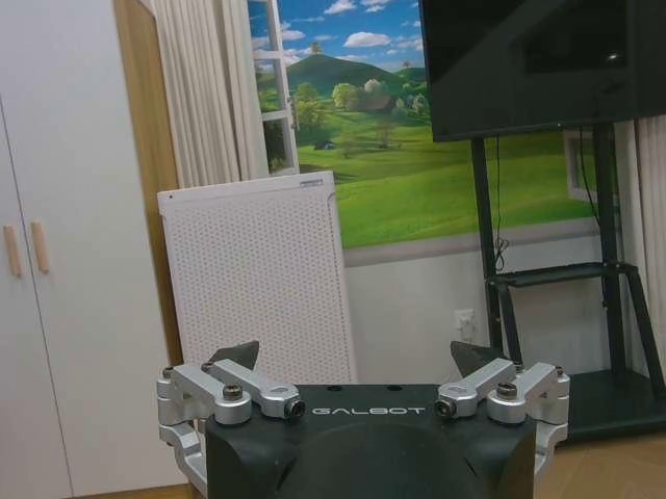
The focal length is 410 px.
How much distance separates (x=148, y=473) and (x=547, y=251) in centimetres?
180.6

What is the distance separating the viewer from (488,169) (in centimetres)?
177.9

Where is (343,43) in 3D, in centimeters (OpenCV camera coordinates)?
(4.3, -89.7, 174.0)

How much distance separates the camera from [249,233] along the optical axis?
1.279 meters

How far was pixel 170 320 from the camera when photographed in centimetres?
136.2

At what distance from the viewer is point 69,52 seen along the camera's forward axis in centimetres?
125.0

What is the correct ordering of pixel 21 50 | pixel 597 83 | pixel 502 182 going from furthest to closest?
pixel 502 182, pixel 597 83, pixel 21 50

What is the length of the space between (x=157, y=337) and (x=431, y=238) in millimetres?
1164

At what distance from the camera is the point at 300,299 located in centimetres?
129.8

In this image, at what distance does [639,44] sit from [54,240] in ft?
7.130

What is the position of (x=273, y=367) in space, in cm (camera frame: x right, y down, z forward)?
(-19.5, 36.9, 131.4)

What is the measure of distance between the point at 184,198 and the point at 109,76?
444 mm

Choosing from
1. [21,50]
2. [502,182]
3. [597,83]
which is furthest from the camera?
[502,182]

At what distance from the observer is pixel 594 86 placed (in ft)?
4.989

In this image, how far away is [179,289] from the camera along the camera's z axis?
1.292m

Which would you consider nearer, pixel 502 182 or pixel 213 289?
pixel 213 289

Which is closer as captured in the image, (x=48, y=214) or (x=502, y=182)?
(x=48, y=214)

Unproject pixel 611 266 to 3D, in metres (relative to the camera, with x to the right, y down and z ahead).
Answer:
(1.124, 0.057, 1.639)

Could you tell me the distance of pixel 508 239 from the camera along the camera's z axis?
5.926ft

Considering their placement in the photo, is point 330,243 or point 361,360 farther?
point 361,360

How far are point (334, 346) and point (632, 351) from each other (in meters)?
1.382

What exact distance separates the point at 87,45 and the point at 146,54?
236mm

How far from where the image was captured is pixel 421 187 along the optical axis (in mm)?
1788
